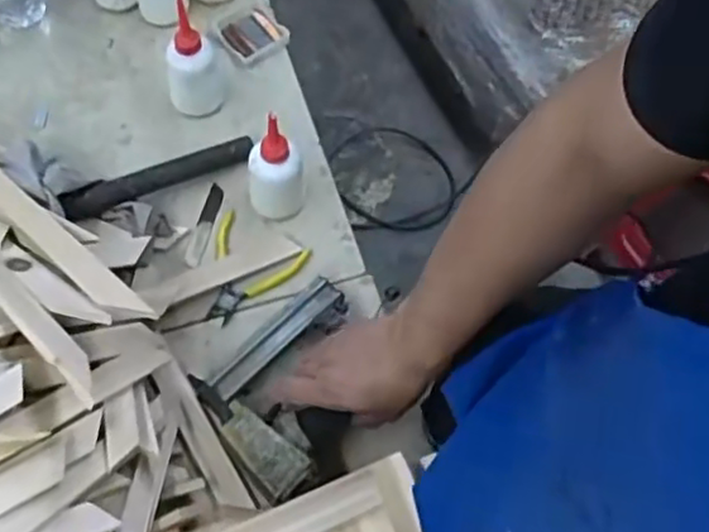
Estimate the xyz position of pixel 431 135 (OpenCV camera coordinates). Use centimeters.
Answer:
(16.9, -29.2, 162.5)

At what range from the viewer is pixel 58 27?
87.5 centimetres

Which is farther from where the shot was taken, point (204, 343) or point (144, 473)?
point (204, 343)

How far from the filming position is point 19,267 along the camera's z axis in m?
0.640

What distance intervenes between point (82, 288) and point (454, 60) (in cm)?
110.2

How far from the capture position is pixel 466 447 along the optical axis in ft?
1.714

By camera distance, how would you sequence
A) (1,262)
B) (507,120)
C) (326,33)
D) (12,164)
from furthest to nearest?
(326,33) → (507,120) → (12,164) → (1,262)

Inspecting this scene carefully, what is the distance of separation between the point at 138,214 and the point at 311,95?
37.39 inches

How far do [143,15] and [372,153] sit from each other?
79.4 centimetres

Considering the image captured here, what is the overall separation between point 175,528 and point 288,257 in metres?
0.282

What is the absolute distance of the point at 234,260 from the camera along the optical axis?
763 mm

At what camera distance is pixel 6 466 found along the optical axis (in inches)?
22.47

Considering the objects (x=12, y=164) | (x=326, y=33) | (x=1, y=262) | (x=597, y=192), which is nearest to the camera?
(x=597, y=192)

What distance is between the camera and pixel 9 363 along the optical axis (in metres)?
0.600

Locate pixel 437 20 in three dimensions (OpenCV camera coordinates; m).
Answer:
(0.173, -0.512, 1.497)

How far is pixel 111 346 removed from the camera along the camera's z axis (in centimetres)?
67.7

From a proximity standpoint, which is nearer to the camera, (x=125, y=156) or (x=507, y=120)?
(x=125, y=156)

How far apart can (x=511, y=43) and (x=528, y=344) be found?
2.915 ft

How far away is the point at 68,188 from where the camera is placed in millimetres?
718

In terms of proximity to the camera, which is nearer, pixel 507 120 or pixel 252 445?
pixel 252 445

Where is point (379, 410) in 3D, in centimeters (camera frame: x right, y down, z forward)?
(1.9, 11.9, 63.3)

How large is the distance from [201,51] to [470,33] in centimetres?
78.9

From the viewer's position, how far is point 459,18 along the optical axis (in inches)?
56.28
